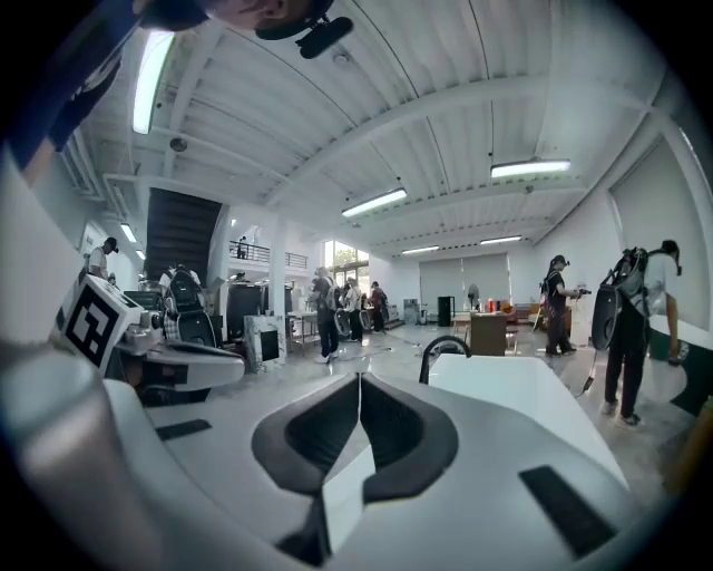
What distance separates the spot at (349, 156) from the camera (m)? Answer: 1.924 meters
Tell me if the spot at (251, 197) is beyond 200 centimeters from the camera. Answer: yes
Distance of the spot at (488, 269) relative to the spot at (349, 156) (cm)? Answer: 485.0 centimeters
